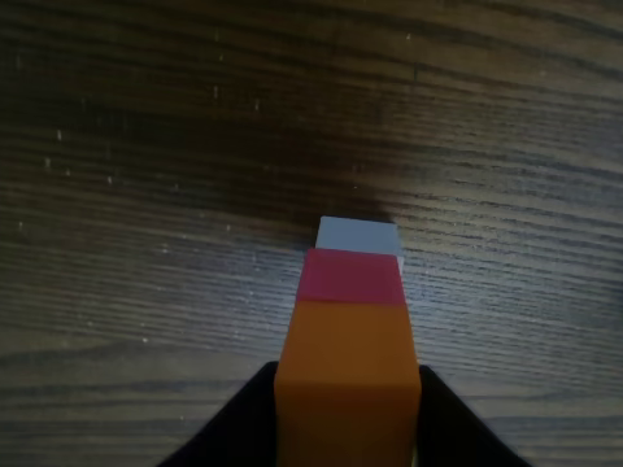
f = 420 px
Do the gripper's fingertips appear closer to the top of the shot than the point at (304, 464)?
yes
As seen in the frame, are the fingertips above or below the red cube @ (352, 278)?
below
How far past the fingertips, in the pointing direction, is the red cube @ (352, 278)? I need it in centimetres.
2.0 cm
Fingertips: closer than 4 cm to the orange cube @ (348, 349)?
yes
